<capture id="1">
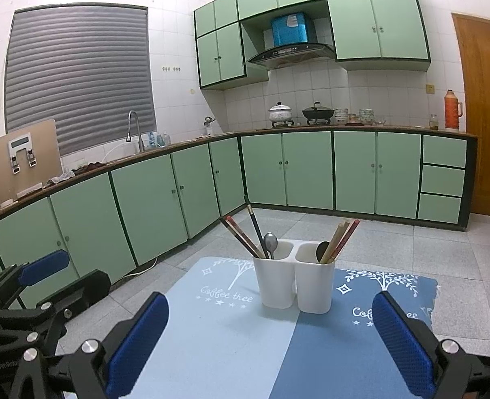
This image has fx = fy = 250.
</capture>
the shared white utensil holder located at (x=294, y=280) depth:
1.4 feet
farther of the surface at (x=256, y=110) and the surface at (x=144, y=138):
the surface at (x=256, y=110)
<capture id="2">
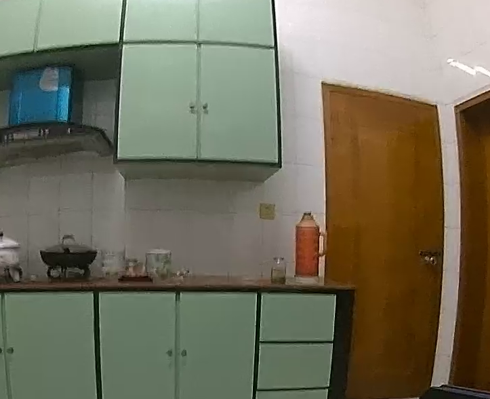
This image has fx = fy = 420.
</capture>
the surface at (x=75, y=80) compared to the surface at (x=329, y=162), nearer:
the surface at (x=75, y=80)
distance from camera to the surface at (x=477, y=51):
7.7 feet
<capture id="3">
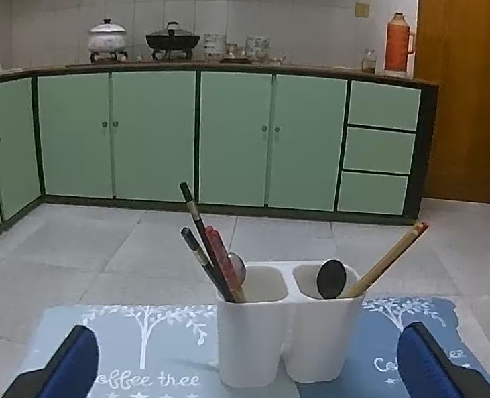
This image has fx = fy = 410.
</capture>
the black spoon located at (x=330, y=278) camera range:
1.4 feet
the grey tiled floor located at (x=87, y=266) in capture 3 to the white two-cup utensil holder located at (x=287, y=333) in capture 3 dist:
4.6 feet
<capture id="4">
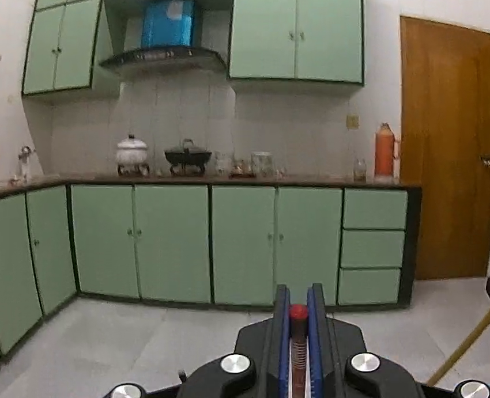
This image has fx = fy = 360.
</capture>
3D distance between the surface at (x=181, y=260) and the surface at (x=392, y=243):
4.0 feet
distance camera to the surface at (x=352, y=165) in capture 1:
6.1 feet
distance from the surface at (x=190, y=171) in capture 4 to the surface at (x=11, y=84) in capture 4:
4.8 feet
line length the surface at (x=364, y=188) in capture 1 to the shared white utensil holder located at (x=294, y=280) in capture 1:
5.5 feet
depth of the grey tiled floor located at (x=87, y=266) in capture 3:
5.2 feet
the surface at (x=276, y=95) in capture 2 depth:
6.7 feet
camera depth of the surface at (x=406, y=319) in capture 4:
5.9 feet
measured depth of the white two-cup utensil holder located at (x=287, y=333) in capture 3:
1.3 feet
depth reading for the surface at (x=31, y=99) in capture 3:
6.6 feet
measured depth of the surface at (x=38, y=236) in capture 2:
7.2 feet
